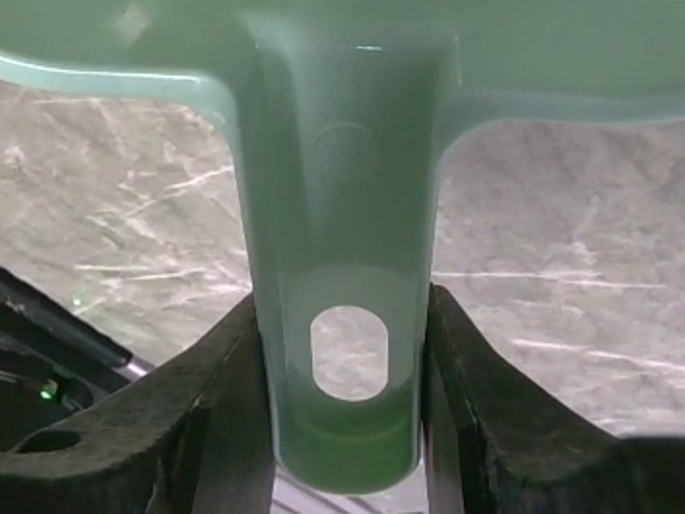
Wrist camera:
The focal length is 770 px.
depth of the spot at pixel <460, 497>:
0.070 m.
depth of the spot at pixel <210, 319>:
0.273 m.
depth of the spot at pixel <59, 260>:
0.248 m.
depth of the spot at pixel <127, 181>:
0.210 m.
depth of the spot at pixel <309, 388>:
0.125 m.
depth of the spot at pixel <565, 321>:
0.256 m.
